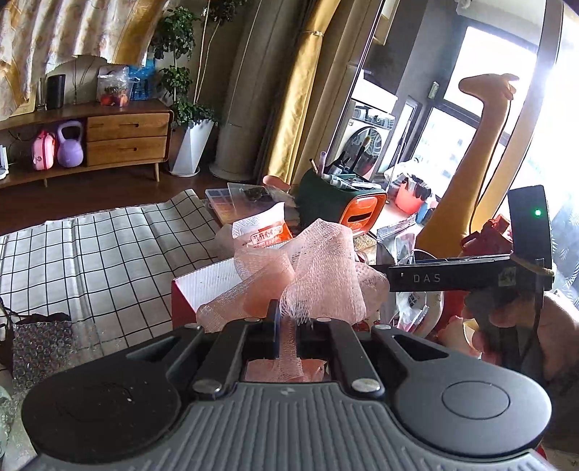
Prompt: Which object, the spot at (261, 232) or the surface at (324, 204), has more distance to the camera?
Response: The surface at (324, 204).

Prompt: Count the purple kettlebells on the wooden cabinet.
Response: Just one.

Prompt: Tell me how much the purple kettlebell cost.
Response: I can't tell its price from the photo.

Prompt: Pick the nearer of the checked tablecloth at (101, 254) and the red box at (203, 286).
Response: The red box.

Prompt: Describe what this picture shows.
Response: A gripper holds sheer pink mesh fabric above a cluttered table with a checked cloth, in a room with a wooden cabinet, a potted plant, curtains and windows, while a hand holds a black device on the right.

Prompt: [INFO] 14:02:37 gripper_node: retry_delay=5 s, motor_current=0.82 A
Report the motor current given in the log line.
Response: 0.82 A

